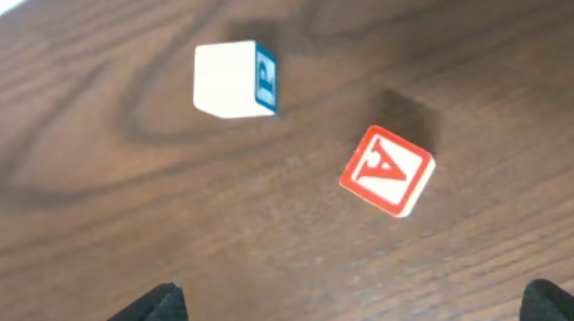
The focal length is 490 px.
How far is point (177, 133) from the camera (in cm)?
26.5
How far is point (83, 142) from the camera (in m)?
0.278
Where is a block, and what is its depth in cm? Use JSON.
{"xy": [236, 67], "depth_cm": 22.8}
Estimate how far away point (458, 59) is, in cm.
23.5
